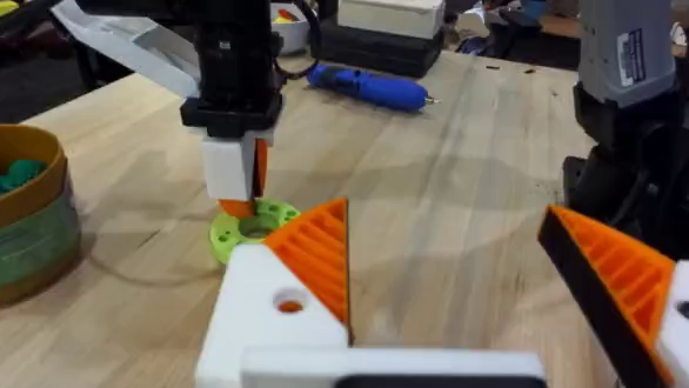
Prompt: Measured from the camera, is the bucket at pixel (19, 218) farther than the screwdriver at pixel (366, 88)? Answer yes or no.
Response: no

